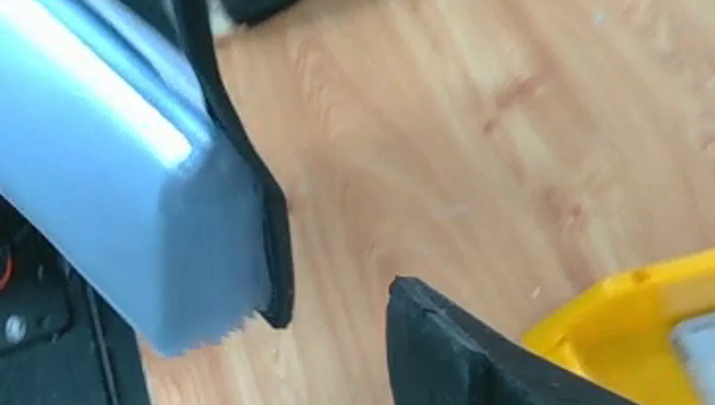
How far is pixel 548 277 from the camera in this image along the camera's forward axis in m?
0.522

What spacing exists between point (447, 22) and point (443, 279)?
0.635ft

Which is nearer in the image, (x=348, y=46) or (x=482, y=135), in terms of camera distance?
(x=482, y=135)

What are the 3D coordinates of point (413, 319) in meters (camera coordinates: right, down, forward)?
(0.008, 0.018, 0.134)

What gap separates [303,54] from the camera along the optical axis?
61.2 centimetres

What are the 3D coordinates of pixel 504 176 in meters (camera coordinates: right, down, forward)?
(0.089, -0.016, 0.555)

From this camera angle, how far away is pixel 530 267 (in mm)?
526

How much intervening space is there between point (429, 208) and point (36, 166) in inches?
16.14

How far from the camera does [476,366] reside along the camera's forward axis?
106mm

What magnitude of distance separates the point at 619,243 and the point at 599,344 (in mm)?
69

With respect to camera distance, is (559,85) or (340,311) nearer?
(340,311)

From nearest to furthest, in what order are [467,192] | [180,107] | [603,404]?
[603,404] < [180,107] < [467,192]

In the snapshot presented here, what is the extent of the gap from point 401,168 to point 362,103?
58 millimetres

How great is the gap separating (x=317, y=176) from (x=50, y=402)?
0.223 metres

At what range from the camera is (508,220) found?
0.540 m

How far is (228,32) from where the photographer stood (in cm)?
61.2

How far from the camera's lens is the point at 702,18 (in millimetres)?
597

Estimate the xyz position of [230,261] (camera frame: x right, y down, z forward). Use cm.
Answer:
(-2.3, 1.1, 15.1)

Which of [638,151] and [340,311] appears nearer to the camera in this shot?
[340,311]

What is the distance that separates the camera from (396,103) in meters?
0.587

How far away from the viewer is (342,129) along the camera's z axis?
1.903ft

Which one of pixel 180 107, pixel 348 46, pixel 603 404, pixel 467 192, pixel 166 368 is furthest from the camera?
pixel 348 46

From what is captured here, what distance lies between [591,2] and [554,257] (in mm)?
193
